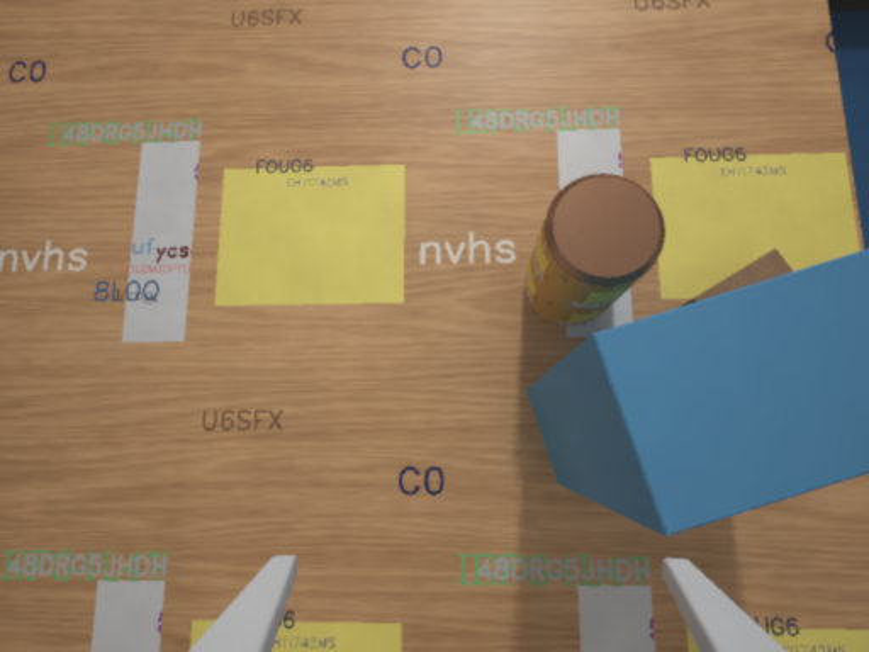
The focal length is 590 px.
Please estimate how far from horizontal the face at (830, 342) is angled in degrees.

0

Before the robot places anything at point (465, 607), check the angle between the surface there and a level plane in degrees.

0

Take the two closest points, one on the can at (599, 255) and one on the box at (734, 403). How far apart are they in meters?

0.033

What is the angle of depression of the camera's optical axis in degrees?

79

